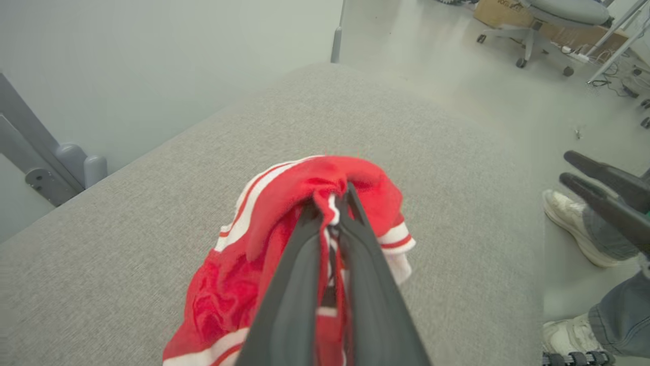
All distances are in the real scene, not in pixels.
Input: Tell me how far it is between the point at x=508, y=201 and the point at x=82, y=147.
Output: ~75.0 cm
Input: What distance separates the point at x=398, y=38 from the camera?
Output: ~181.3 cm
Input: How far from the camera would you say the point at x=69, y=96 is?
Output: ~41.3 cm
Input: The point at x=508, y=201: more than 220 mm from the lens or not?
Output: yes
